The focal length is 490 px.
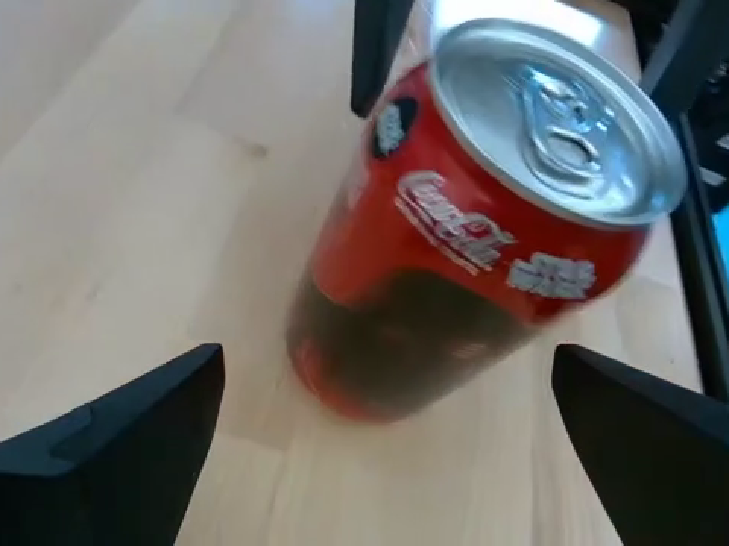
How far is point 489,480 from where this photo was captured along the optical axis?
18.6cm

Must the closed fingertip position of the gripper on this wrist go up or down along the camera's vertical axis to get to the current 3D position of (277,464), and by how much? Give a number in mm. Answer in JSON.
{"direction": "down", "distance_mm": 45}

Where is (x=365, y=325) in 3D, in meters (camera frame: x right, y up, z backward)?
(0.000, -0.014, -0.131)

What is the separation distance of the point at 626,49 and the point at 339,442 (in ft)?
1.30

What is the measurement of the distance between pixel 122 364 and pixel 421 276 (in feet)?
0.38

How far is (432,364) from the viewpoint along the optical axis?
0.13m

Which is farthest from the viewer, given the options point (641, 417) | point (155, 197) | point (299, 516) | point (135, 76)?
point (135, 76)

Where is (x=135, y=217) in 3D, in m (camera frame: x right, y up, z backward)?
(-0.092, 0.022, -0.193)

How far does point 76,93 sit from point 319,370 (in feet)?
0.55

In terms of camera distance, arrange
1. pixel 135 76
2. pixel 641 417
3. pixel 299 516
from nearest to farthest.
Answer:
1. pixel 641 417
2. pixel 299 516
3. pixel 135 76

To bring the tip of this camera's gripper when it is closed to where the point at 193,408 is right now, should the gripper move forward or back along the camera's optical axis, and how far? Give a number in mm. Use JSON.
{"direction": "back", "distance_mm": 23}

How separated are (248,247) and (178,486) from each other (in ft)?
0.43

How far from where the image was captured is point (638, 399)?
8.1 centimetres

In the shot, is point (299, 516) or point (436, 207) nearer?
point (436, 207)

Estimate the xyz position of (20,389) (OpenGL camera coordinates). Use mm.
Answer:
(-110, -37, -151)

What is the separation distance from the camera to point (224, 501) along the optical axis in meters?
0.15

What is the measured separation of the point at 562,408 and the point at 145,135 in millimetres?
199

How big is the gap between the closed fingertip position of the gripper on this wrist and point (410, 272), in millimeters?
21

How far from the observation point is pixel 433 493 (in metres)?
0.18

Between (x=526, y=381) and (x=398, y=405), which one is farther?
(x=526, y=381)

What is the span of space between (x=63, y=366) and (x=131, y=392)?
0.10 metres

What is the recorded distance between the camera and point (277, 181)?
0.738 ft

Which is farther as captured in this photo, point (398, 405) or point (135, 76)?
point (135, 76)

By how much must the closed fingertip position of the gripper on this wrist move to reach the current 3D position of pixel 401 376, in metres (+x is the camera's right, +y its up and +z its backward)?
(0.006, -0.009, -0.031)

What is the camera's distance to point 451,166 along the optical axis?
0.09 m

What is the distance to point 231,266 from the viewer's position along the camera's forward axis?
19.6 centimetres

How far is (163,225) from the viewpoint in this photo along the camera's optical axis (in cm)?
19.5
